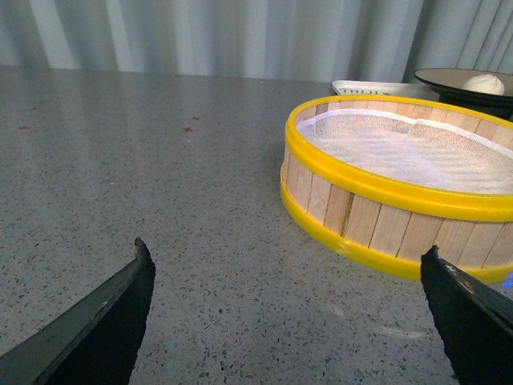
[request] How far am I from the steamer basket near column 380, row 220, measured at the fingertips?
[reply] I'd put it at 122mm.
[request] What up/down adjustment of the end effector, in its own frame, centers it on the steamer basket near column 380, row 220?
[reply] You'd move 44mm down.
